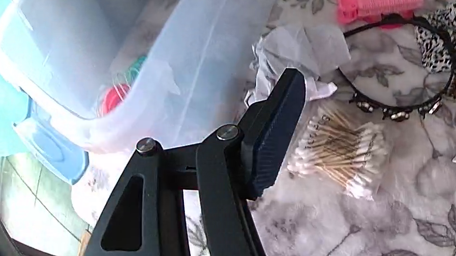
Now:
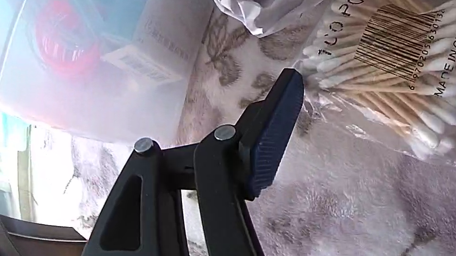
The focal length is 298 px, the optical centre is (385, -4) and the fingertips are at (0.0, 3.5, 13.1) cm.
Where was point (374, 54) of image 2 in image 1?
[331, 150]
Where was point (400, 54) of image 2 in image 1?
[343, 149]
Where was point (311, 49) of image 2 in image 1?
[300, 148]
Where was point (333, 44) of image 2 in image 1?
[311, 145]
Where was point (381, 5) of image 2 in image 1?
[334, 126]
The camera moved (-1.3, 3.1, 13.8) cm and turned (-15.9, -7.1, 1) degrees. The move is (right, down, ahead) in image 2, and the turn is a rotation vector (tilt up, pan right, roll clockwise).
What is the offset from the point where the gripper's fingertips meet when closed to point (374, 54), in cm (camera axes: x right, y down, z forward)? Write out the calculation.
Match in image 1: (331, 150)
Lens distortion: too large to triangulate
Estimated depth ≈ 11.2 cm
Right of the camera = (x − centre x) × depth ÷ focal length = (374 − 385) × 11.2 ÷ 298 = -0.4 cm
Down from the camera = (y − centre y) × depth ÷ focal length = (54 − (-4)) × 11.2 ÷ 298 = 2.2 cm
From the fingertips = (right, down, depth) − fingertips = (-0.4, 2.2, 11.2) − (0.0, 3.5, 13.1) = (-0.4, -1.3, -1.9) cm
If I closed now, would that point be between the fingertips? maybe
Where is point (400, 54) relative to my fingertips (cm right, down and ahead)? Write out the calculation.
Match in image 1: (343, 149)
Lens distortion: too large to triangulate
Estimated depth ≈ 11.1 cm
Right of the camera = (x − centre x) × depth ÷ focal length = (400 − 385) × 11.1 ÷ 298 = 0.6 cm
Down from the camera = (y − centre y) × depth ÷ focal length = (54 − (-4)) × 11.1 ÷ 298 = 2.2 cm
From the fingertips = (right, down, depth) − fingertips = (0.6, 2.2, 11.1) − (0.0, 3.5, 13.1) = (0.6, -1.3, -2.0) cm
If I closed now, would that point be between the fingertips? maybe
